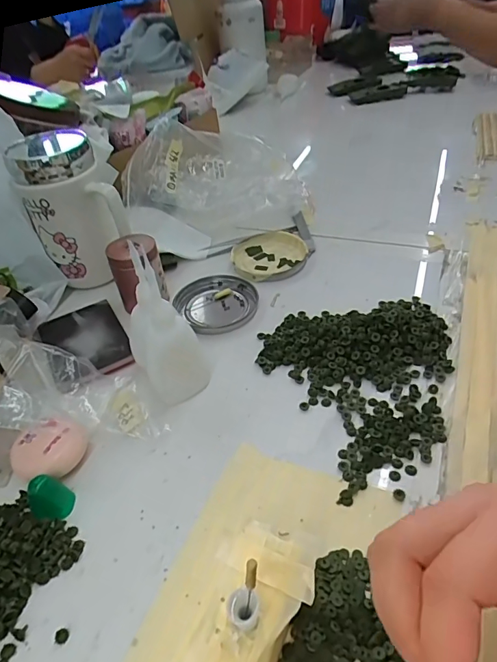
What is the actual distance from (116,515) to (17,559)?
0.057 meters

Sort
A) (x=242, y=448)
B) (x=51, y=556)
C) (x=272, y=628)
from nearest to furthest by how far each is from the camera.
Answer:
(x=272, y=628)
(x=51, y=556)
(x=242, y=448)

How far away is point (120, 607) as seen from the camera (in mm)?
244

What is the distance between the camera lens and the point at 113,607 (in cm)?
24.3

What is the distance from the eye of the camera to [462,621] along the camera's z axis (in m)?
0.141

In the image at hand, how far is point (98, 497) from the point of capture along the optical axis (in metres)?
0.295

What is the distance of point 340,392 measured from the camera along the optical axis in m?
0.339

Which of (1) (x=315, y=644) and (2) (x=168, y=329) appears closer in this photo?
(1) (x=315, y=644)

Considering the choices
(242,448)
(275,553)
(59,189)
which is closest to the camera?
(275,553)

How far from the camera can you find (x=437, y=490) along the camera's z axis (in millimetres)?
277

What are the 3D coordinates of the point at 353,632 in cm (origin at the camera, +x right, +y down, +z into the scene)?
(5.1, 14.7, 22.2)

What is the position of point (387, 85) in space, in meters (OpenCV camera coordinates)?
(0.276, -0.486, 0.899)

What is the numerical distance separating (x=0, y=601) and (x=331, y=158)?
1.024 m

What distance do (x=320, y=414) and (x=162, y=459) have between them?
0.115 metres

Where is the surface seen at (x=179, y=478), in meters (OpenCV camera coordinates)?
(-0.046, 0.097, 0.299)

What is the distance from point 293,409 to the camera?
0.332 m

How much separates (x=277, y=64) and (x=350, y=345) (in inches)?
36.13

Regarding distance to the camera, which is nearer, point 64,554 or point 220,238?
point 64,554

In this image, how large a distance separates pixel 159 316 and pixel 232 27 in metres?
0.849

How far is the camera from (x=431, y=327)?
372mm

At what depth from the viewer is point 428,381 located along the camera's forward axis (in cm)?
33.9

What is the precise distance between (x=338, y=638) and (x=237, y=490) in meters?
0.098
